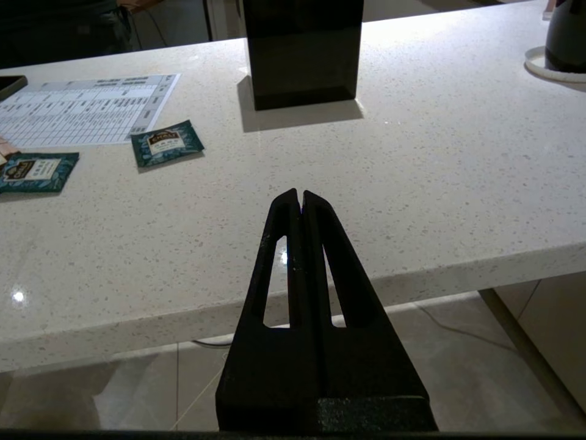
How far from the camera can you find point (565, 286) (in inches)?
37.74

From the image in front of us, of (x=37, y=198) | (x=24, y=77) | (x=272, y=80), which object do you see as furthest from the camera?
(x=24, y=77)

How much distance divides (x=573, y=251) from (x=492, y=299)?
1048mm

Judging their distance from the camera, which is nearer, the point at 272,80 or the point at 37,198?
the point at 37,198

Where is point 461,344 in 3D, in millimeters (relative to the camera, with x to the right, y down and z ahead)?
(490, 366, 1203)

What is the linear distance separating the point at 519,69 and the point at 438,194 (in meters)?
0.328

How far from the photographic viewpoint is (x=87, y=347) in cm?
29.2

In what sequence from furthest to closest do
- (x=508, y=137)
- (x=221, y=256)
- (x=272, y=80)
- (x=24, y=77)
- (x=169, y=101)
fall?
(x=24, y=77)
(x=169, y=101)
(x=272, y=80)
(x=508, y=137)
(x=221, y=256)

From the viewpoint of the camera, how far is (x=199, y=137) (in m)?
0.477

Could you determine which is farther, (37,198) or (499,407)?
(499,407)

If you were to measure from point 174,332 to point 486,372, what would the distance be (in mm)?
1103

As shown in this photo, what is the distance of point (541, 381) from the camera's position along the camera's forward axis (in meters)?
1.118

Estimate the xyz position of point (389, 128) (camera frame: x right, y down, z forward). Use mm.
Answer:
(109, -104, 471)

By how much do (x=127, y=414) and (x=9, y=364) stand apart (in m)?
0.930

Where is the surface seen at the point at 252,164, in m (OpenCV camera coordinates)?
(-0.044, -0.059, 0.428)

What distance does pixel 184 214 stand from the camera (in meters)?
0.370

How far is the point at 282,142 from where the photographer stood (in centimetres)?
45.8

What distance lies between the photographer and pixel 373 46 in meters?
0.675

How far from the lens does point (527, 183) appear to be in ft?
1.265

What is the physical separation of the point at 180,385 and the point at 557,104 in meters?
1.084

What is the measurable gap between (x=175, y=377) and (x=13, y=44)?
921 millimetres

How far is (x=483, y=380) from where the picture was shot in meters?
1.126

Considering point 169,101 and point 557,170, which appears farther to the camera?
point 169,101
